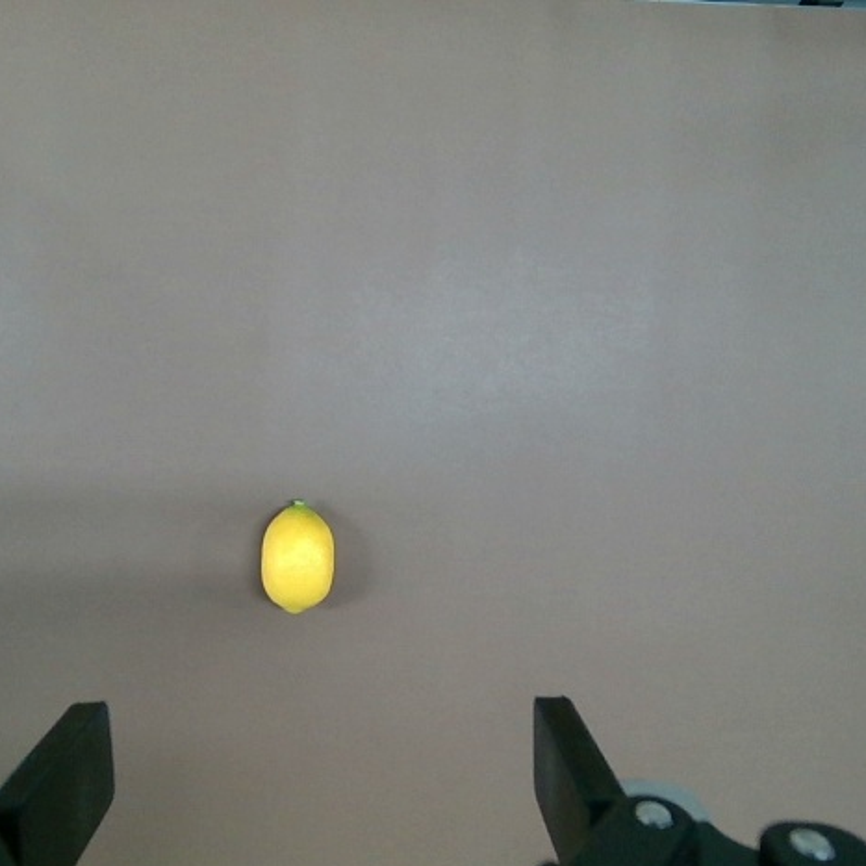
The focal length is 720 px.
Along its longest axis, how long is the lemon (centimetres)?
9.2 centimeters.
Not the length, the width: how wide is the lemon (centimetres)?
5.8 centimeters.
